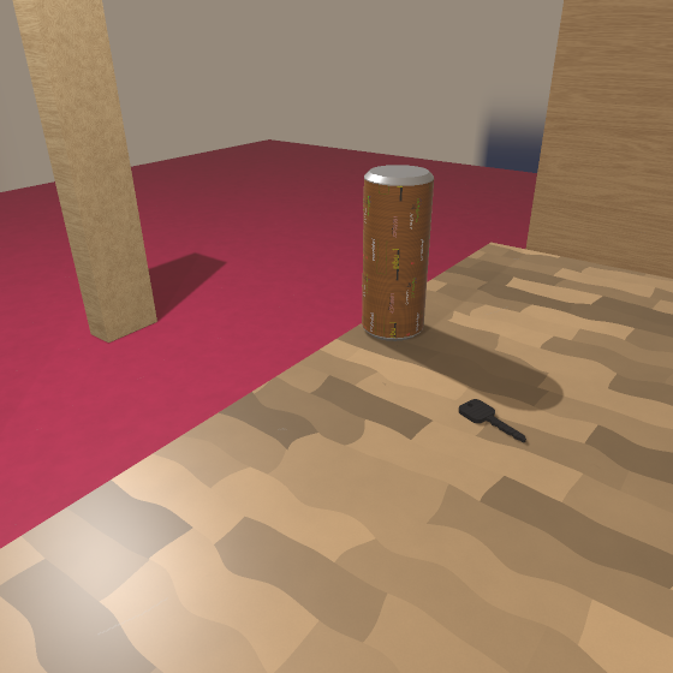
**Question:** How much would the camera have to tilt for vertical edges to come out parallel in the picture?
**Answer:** About 28°

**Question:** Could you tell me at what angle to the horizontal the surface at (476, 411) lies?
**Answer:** About 3°

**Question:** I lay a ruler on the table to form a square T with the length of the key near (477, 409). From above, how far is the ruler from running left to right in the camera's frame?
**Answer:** About 35°

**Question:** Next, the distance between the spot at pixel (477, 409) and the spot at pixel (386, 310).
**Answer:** About 0.117 m

